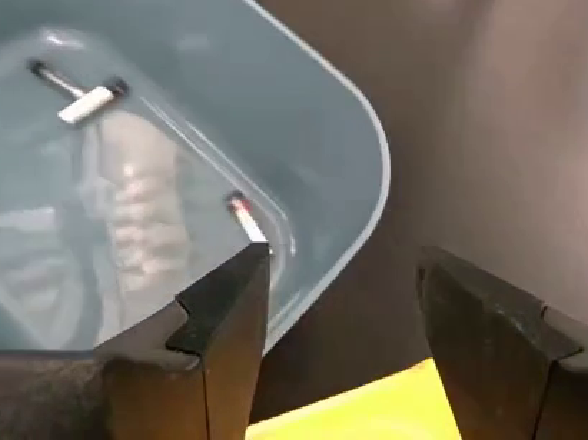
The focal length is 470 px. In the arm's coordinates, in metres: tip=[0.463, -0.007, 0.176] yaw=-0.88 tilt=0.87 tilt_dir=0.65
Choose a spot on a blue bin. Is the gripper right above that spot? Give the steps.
Blue bin: at (33, 225)
Spot straight below the gripper: (308, 369)
Error right in the picture ≈ -0.154 m
Error up in the picture ≈ 0.071 m
Picture right, in the arm's axes = (cos(yaw), sin(yaw)) = (cos(-0.88), sin(-0.88)) = (0.637, -0.771)
Picture up, in the arm's axes = (-sin(yaw), cos(yaw)) = (0.771, 0.637)
Move = error right · picture right + error up · picture up = -0.154 · (0.637, -0.771) + 0.071 · (0.771, 0.637) = (-0.043, 0.164) m
Target = tip + move = (0.463, -0.007) + (-0.043, 0.164) = (0.420, 0.157) m
Distance to move = √((-0.043)² + 0.164²) = 0.170 m
Lined up (within 0.02 m)? 0.170 ≥ 0.02, so no
